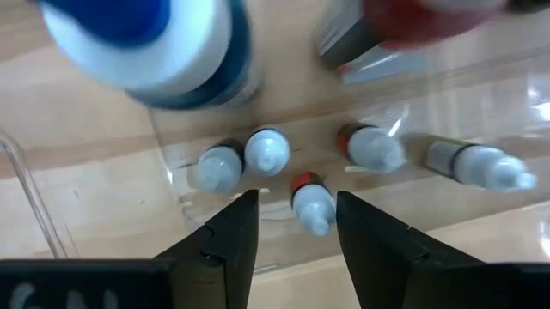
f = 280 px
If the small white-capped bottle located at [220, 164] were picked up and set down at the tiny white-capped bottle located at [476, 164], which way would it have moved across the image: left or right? right
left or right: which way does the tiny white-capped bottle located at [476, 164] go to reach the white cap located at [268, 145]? left
